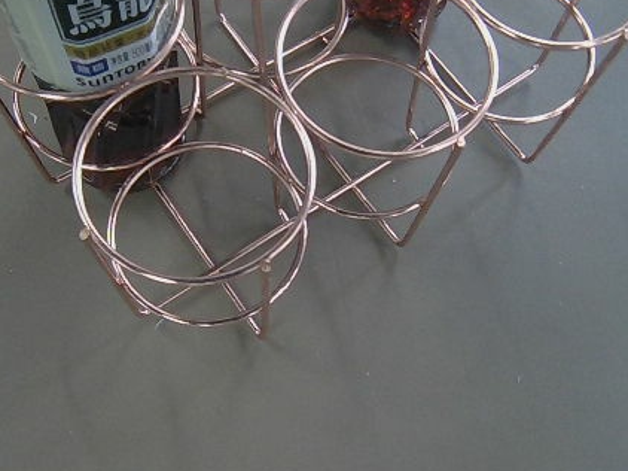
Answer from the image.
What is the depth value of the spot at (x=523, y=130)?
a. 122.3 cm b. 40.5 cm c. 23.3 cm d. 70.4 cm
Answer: b.
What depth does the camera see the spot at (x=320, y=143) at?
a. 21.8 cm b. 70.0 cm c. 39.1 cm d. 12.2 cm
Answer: c.
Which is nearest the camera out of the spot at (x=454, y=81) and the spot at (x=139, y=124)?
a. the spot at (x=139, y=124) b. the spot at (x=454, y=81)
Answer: a.
